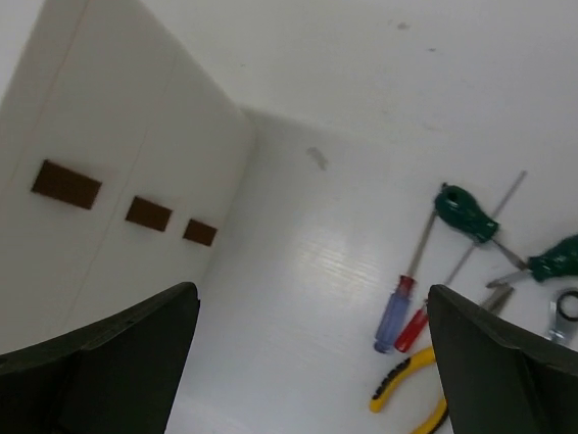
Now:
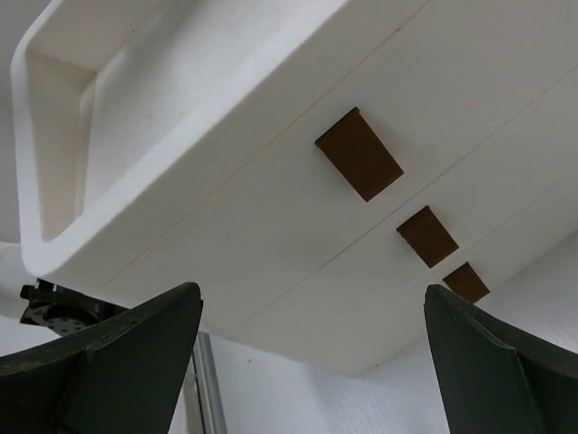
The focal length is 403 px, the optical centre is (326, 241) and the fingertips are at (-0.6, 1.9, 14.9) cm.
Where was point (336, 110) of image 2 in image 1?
[34, 166]
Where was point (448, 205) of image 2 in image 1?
[150, 189]
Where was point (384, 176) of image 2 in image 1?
[90, 190]
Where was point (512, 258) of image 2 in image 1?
[218, 201]
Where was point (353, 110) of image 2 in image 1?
[45, 162]
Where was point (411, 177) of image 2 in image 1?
[109, 183]
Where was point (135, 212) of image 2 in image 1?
out of view
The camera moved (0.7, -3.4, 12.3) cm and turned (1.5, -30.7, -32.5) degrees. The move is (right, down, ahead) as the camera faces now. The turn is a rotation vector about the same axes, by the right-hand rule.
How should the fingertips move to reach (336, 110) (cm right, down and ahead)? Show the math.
Match in image 1: (34, 166)
Lens distortion: small, but the shift is too small to rely on once the turn is undone
Estimated depth: about 14.5 cm
Right of the camera = (x - centre x) * depth / focal length = (336 - 326) * 14.5 / 403 = 0.4 cm
Down from the camera = (y - centre y) * depth / focal length = (110 - 241) * 14.5 / 403 = -4.7 cm
From the fingertips = (right, down, depth) - fingertips = (0.4, -4.7, 14.5) - (-0.6, 1.9, 14.9) = (1.0, -6.6, -0.4) cm
Is that point where the fingertips would close? no
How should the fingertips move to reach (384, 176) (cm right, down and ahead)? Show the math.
Match in image 1: (90, 190)
Lens distortion: small, but the shift is too small to rely on once the turn is undone
Estimated depth: about 16.3 cm
Right of the camera = (x - centre x) * depth / focal length = (384 - 326) * 16.3 / 403 = 2.3 cm
Down from the camera = (y - centre y) * depth / focal length = (176 - 241) * 16.3 / 403 = -2.6 cm
From the fingertips = (right, down, depth) - fingertips = (2.3, -2.6, 16.3) - (-0.6, 1.9, 14.9) = (2.9, -4.5, 1.4) cm
Is that point where the fingertips would close? no
